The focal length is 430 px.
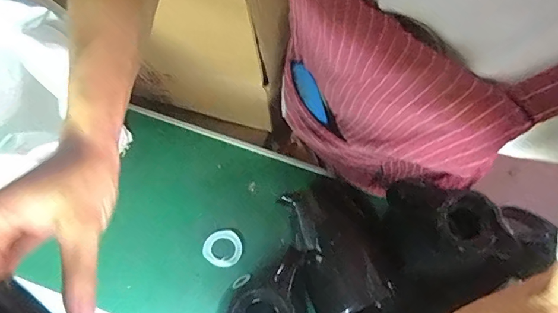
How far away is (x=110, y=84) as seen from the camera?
13.17 inches

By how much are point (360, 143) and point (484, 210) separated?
181mm

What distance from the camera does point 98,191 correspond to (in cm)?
29.1

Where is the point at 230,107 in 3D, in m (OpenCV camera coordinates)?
(-0.083, -0.086, 0.738)

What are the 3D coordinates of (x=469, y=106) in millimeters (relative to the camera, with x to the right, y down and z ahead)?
(122, -32, 272)

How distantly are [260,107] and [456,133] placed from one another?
451 mm

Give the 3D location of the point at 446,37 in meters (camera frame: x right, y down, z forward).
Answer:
(0.099, -0.070, 0.252)

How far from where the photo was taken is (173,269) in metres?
0.672

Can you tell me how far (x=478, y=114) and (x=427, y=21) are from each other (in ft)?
0.223

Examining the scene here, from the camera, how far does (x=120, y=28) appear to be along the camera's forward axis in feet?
1.130

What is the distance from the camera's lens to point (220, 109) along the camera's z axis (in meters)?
0.747

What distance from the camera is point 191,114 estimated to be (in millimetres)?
777

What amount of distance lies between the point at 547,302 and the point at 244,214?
45.8 cm

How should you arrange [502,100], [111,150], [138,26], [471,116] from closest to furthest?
[502,100]
[471,116]
[111,150]
[138,26]

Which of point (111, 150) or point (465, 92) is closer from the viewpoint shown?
point (465, 92)

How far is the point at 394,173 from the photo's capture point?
1.900ft

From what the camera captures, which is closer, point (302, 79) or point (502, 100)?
point (502, 100)

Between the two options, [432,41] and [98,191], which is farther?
[98,191]

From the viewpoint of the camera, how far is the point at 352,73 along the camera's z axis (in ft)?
1.240

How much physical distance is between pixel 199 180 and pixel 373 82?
1.459 feet

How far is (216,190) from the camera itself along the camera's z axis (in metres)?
0.723

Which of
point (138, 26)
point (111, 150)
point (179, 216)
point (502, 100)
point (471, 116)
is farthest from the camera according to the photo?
point (179, 216)

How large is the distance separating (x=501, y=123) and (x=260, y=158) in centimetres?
51.2
